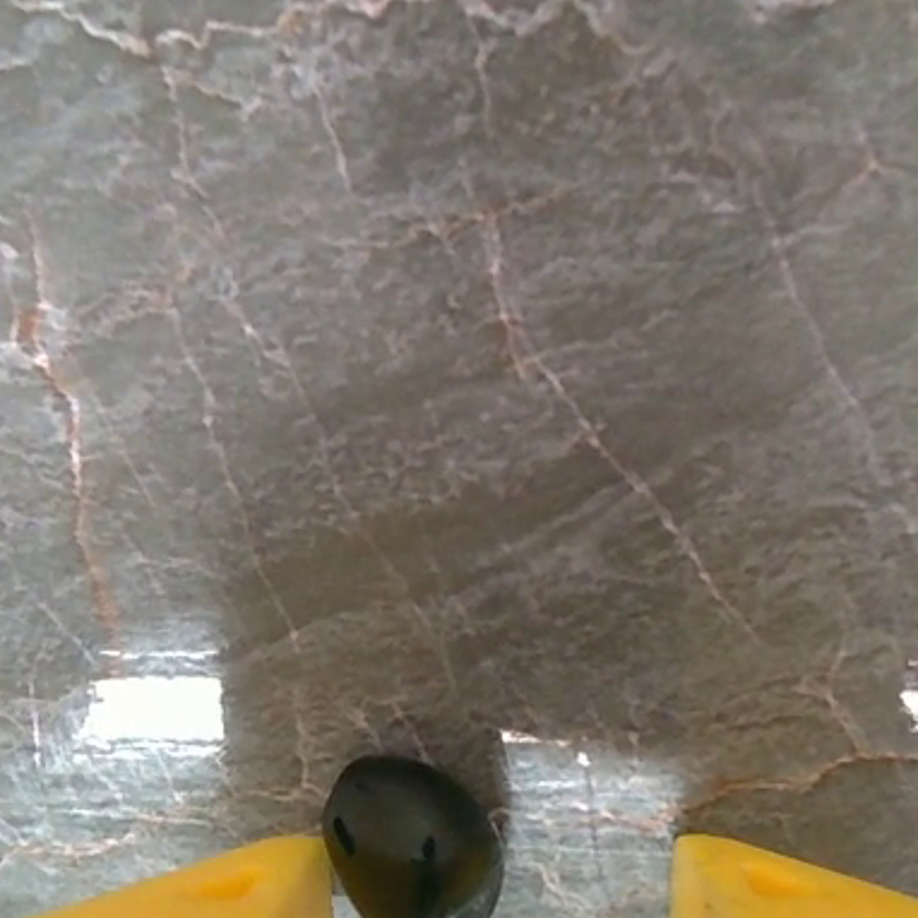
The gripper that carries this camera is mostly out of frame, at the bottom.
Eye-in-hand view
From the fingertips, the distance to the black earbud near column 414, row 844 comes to 1.2 centimetres.
